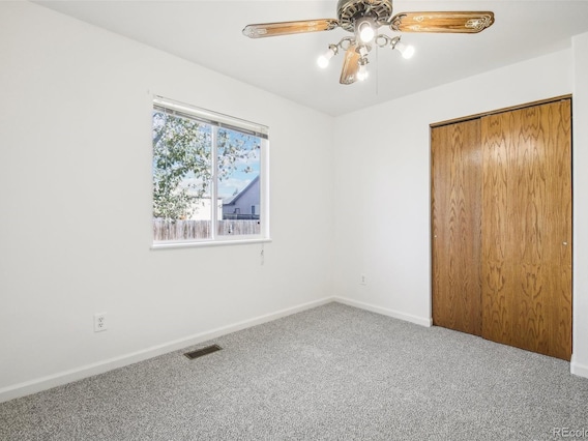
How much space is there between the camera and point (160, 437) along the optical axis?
1.59 m

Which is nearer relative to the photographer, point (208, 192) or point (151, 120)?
point (151, 120)

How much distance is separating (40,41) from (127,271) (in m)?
1.63

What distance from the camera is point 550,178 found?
2.59m

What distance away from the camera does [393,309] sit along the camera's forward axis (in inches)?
141

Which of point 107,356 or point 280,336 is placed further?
point 280,336

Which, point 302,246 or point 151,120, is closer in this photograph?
point 151,120

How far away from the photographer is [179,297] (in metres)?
2.67

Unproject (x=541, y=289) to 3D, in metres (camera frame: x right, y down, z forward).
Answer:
(2.05, 0.57, 2.64)

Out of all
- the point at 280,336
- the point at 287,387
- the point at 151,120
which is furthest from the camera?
the point at 280,336

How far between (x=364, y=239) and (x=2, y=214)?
131 inches

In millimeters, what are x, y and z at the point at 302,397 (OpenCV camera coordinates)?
(54, 1109, 1970)

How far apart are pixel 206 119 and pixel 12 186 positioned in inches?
60.5

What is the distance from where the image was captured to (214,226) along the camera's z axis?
119 inches

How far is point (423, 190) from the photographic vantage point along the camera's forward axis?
3.34m

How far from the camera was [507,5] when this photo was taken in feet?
6.60

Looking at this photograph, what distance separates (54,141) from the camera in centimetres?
204

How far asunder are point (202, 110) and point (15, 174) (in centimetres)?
147

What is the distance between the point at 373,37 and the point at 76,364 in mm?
2742

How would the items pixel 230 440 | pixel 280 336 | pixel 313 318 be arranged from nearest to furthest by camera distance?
pixel 230 440, pixel 280 336, pixel 313 318

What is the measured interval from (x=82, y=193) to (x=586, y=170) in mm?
3579

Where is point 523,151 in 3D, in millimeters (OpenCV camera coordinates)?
(1960, -589, 2716)

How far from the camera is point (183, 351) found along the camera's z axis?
2607 millimetres
